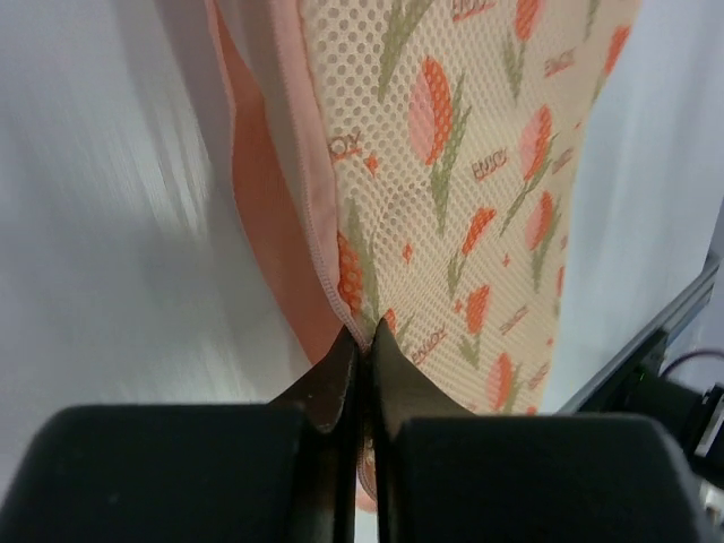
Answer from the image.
Prompt: How far away from the viewer does point <244, 155> sit in centimetres? Round it.
Response: Approximately 13 centimeters.

Prompt: How far away from the viewer does point <625, 77> sit in centimetres? Round it.
Response: Approximately 28 centimeters.

Prompt: How far away from the viewer does point <135, 89> sit in centimetres? Round it.
Response: Approximately 11 centimeters.

Prompt: How far away from the viewer does point <289, 247> sit in centimetres? Round it.
Response: Approximately 14 centimeters.

Prompt: How far away from the viewer does point <672, 34> sit in centimetres? Round it.
Response: Approximately 30 centimeters.

